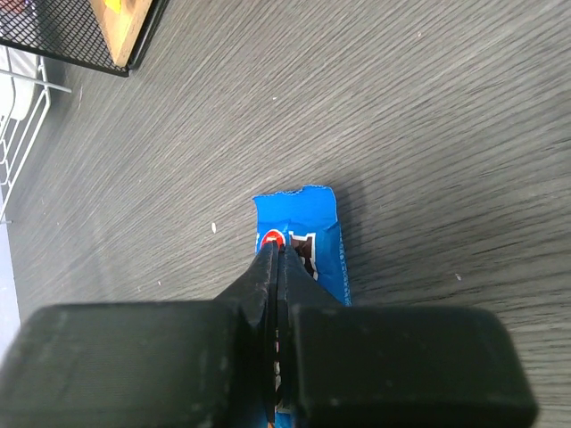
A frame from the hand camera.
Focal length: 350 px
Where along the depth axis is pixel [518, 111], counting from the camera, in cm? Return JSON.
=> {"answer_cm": 10.2}
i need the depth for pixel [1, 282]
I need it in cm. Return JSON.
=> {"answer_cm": 60.2}
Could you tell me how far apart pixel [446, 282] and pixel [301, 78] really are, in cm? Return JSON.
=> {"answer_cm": 10.3}
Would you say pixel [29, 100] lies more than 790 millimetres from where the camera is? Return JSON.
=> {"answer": false}
